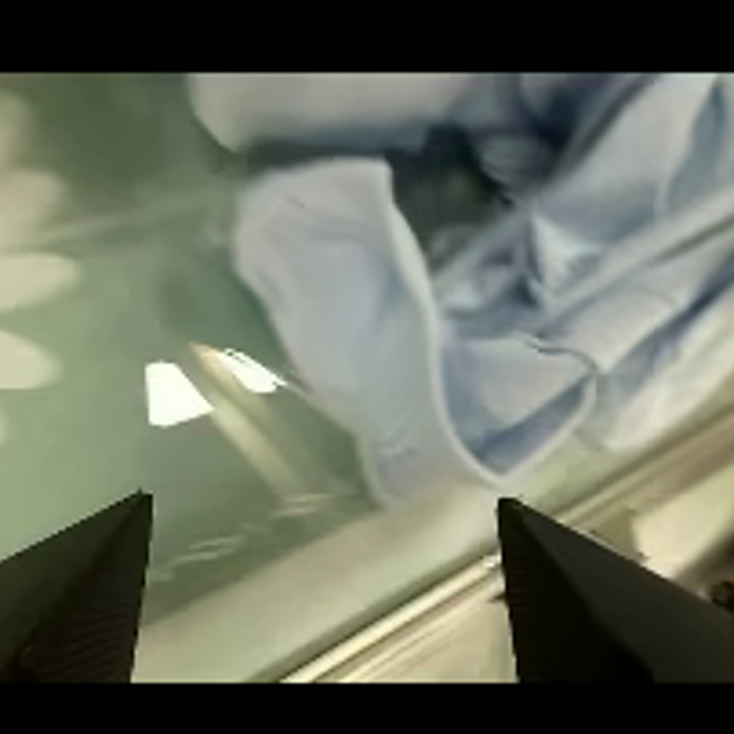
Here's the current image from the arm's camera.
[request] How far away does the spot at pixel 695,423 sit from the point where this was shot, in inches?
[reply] 17.7 in
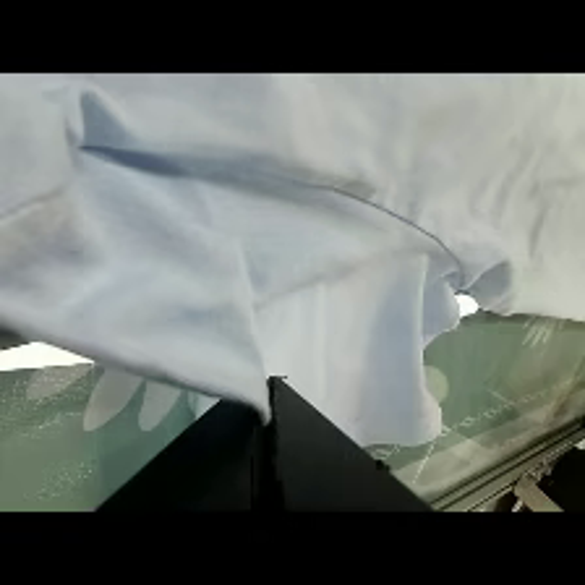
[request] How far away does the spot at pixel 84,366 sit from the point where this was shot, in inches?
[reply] 6.2 in
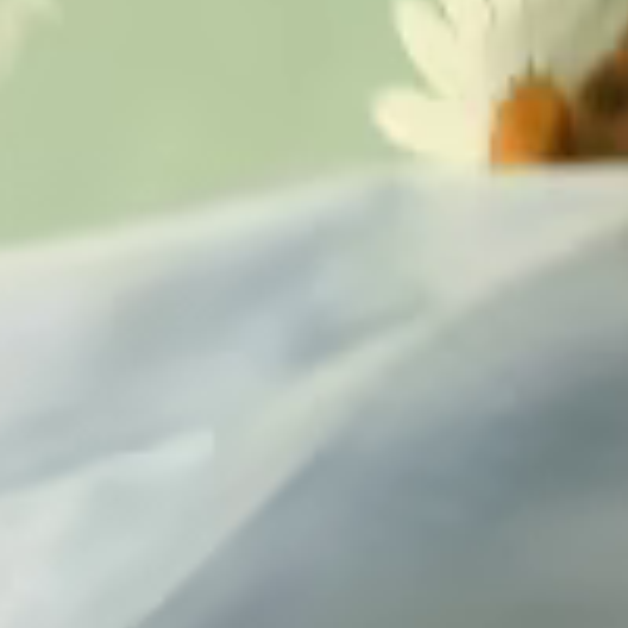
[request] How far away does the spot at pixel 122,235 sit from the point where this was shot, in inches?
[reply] 12.1 in
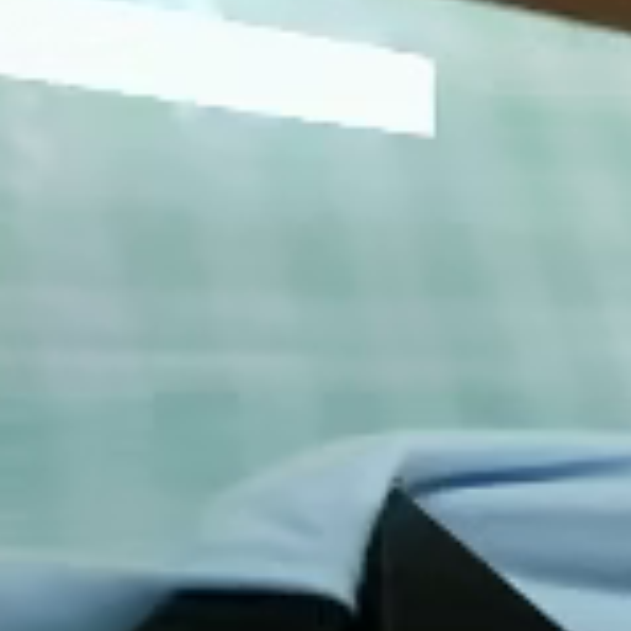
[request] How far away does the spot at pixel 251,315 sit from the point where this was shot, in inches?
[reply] 20.7 in
